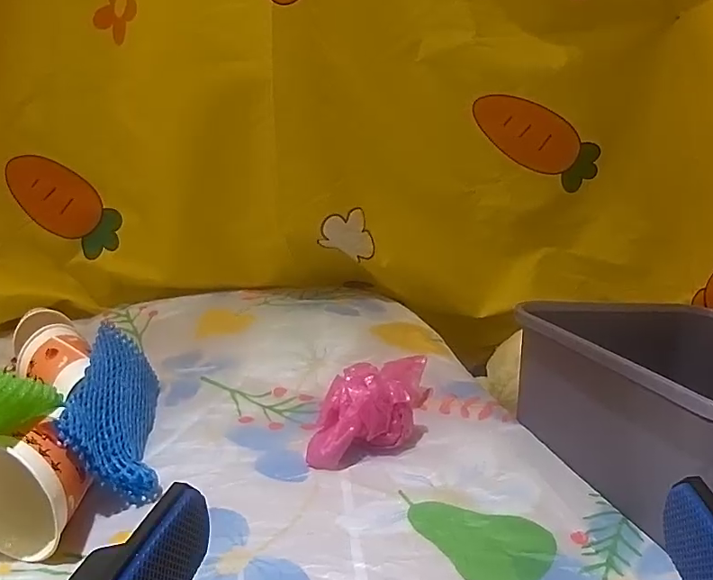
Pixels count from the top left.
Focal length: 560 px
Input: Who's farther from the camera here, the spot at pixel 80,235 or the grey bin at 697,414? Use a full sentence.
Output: Of the spot at pixel 80,235 and the grey bin at 697,414, the one sitting further away is the spot at pixel 80,235.
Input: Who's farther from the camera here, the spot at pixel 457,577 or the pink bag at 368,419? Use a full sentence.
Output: Of the spot at pixel 457,577 and the pink bag at 368,419, the one sitting further away is the pink bag at 368,419.
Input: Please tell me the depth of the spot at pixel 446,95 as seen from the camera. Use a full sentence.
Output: The spot at pixel 446,95 is at a depth of 60.6 centimeters.
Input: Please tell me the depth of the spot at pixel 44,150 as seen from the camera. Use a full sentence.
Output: Looking through the camera, the spot at pixel 44,150 is about 55.8 centimeters away.
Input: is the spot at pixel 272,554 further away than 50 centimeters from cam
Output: No
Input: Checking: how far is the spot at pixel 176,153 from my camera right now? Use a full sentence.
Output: The depth of the spot at pixel 176,153 is 53.6 centimeters.
